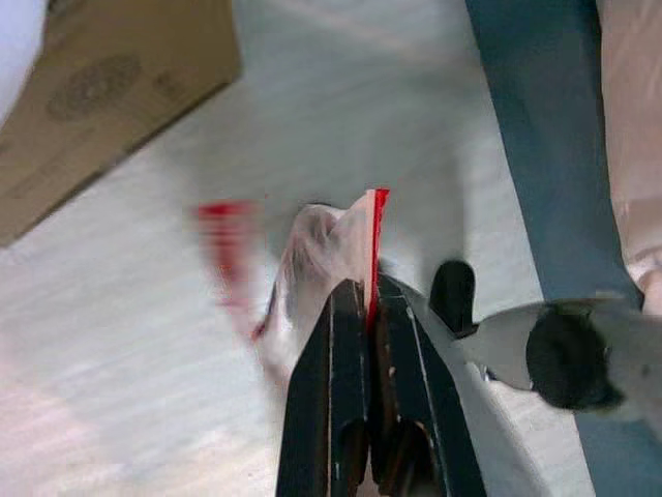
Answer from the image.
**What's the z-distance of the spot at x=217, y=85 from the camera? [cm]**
53.9 centimetres

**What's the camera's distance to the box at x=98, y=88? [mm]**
361 millimetres

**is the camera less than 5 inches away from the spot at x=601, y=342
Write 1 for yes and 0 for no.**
0

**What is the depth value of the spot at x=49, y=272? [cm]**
56.2 centimetres

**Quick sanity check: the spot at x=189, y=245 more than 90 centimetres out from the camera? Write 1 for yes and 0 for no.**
0

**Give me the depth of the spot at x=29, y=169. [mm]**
410 millimetres

